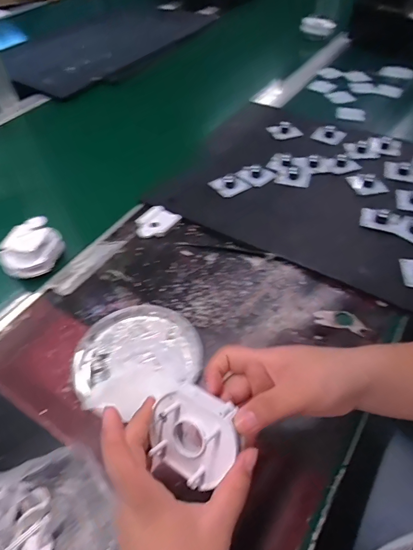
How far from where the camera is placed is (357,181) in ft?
1.840

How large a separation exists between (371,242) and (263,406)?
313 millimetres

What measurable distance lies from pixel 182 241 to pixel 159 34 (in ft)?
2.642

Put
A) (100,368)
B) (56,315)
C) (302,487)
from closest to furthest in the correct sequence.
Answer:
(302,487) → (100,368) → (56,315)

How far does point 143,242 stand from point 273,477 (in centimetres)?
32.6

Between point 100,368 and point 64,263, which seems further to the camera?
point 64,263

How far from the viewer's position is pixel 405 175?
585mm

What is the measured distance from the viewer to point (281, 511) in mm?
304

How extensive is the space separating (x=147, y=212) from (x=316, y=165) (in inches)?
11.26

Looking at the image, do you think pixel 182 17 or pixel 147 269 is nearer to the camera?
pixel 147 269

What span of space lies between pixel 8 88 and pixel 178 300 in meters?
0.646

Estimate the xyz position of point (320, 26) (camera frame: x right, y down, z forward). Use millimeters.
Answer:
(280, -610, 938)

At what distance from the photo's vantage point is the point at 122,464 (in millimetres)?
209

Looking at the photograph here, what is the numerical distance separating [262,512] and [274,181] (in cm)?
44.6

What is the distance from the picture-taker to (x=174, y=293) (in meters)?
0.453

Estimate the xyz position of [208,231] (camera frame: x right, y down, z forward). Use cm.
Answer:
(0.2, -6.0, 52.0)

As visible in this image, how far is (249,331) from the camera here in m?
0.418

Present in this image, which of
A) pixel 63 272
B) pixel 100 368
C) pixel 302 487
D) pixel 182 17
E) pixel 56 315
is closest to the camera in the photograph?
pixel 302 487

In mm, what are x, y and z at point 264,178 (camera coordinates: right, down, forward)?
(91, -150, 587)

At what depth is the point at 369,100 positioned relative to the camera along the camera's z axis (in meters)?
0.805

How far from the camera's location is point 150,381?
0.360 m

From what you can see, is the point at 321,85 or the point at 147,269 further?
the point at 321,85

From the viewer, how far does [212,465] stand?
25.6 centimetres
